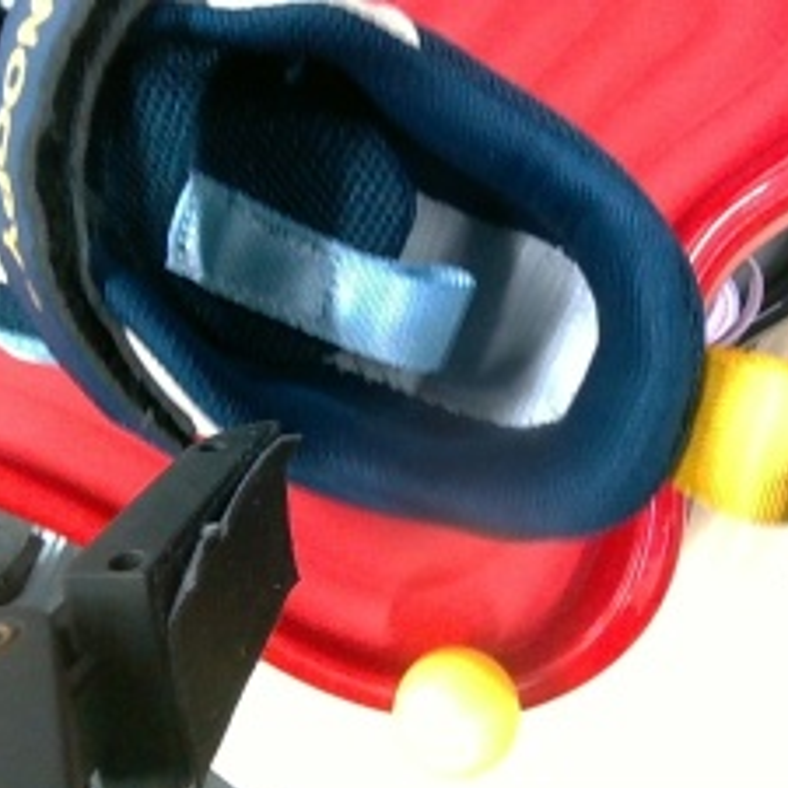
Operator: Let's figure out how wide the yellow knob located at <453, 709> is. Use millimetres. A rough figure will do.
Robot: About 31 mm
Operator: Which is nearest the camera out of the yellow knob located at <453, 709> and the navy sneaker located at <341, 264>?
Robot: The navy sneaker
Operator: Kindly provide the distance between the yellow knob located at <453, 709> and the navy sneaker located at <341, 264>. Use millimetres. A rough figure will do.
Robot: About 108 mm
